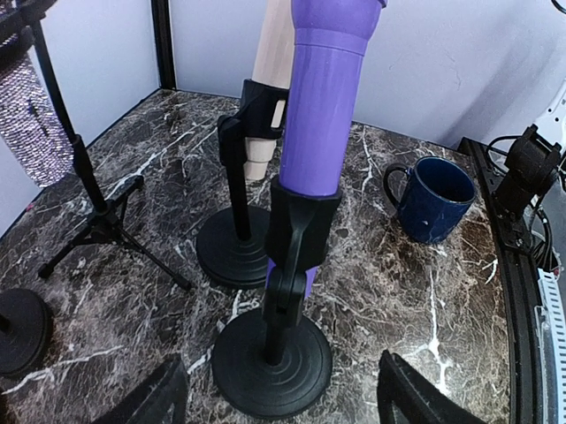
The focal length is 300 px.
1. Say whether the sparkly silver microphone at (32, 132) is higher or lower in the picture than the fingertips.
higher
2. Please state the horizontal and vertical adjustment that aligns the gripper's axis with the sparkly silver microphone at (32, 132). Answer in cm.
left 14.4 cm and up 7.6 cm
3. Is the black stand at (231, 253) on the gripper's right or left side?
left
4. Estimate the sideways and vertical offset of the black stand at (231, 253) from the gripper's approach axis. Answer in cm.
left 5.1 cm and down 8.4 cm
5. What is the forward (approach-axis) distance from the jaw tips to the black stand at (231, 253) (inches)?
8.5 in
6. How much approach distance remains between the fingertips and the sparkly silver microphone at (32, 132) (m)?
0.077 m
